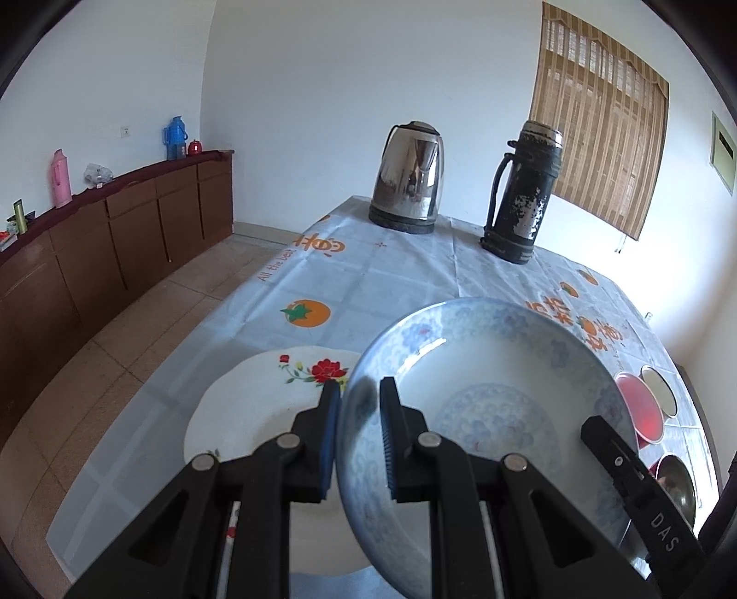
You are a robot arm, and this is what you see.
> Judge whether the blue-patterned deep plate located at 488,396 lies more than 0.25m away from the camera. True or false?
False.
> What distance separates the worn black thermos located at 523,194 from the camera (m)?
0.489m.
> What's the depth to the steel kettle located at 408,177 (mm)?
543mm.
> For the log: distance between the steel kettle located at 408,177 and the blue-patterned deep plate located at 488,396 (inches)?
20.5in.
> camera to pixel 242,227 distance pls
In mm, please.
2307mm.
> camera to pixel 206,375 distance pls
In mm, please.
235mm.
